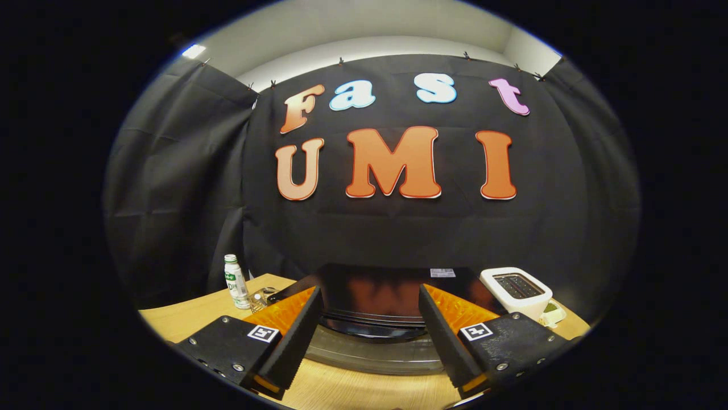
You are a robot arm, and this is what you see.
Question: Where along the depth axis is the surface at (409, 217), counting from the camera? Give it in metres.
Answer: About 0.634 m

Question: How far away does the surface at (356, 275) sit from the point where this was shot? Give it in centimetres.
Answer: About 33.4 cm

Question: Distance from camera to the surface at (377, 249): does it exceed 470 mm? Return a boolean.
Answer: True

